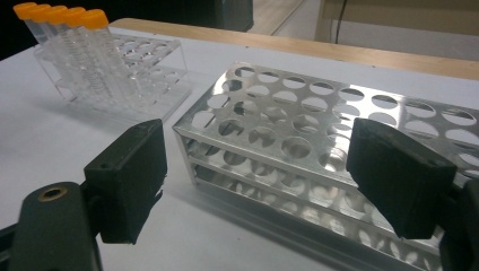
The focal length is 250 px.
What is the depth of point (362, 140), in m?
0.091
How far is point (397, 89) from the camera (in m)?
0.312
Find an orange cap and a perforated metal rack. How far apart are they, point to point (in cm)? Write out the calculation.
Orange cap: at (94, 19), depth ~ 22.0 cm
Perforated metal rack: at (263, 131), depth ~ 16.7 cm
Offset in the image plane ~ 17.9 cm
Depth offset = 22.0 - 16.7 = 5.3 cm
Distance = sqrt(offset in the image plane**2 + depth offset**2) = sqrt(17.9**2 + 5.3**2) = 18.7 cm
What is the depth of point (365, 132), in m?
0.089
